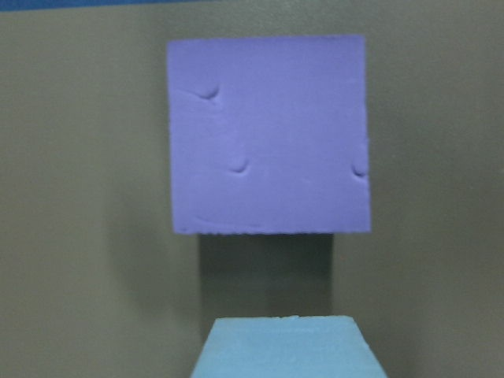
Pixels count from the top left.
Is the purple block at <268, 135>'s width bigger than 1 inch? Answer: yes
